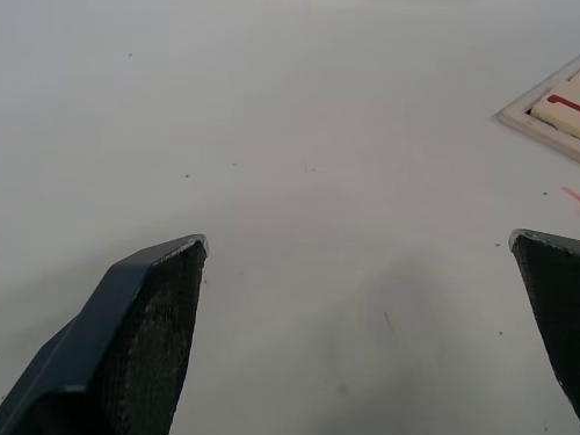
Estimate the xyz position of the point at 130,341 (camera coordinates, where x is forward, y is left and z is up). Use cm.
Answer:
(6.5, 2.2, -1.7)

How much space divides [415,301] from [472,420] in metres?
0.036

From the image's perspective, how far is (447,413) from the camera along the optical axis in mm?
113

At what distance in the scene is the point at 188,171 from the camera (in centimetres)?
17.7

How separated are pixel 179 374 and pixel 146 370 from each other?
16 millimetres

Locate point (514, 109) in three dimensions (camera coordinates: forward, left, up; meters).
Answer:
(0.206, -0.106, 0.051)

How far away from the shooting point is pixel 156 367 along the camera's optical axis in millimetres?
74

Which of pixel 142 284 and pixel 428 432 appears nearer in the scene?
pixel 142 284

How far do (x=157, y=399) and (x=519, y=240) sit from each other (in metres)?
0.077

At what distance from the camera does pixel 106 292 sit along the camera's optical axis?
0.070 meters

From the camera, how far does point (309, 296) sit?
138 mm

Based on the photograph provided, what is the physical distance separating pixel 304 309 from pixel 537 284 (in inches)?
2.60

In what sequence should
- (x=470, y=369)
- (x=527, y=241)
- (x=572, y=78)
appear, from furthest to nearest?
(x=572, y=78) → (x=470, y=369) → (x=527, y=241)

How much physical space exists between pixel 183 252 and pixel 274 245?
2.47 inches

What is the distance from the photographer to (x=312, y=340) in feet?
0.420

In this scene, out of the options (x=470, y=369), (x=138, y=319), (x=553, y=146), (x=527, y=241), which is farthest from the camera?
(x=553, y=146)

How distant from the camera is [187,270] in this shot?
9.2cm

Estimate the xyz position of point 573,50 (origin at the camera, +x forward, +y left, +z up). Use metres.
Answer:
(0.248, -0.164, 0.096)

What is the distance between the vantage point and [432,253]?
0.149 meters

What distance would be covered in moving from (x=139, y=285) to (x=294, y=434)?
62 millimetres

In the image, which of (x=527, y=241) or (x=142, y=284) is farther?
(x=527, y=241)

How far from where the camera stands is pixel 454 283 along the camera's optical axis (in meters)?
0.140

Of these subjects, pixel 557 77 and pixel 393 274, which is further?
pixel 557 77
